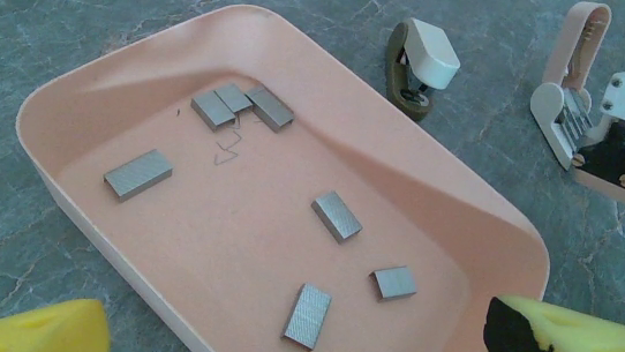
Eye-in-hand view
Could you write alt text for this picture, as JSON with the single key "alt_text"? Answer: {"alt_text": "A pink tray holding strips of silver staples, with two small staplers beside it and yellow gripper fingertips at the lower corners."}
What's the distance from my viewpoint to the shallow pink tray at x=434, y=187? Tell me briefly. Answer: Looks like 8.2 inches.
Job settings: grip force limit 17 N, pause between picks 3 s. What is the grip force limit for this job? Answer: The grip force limit is 17 N.
is the gripper right of the shallow pink tray at x=434, y=187 Answer: No
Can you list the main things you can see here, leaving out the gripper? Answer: Tray, staple strips, loose staples, two staplers
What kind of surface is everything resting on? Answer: A grey, marble-patterned surface
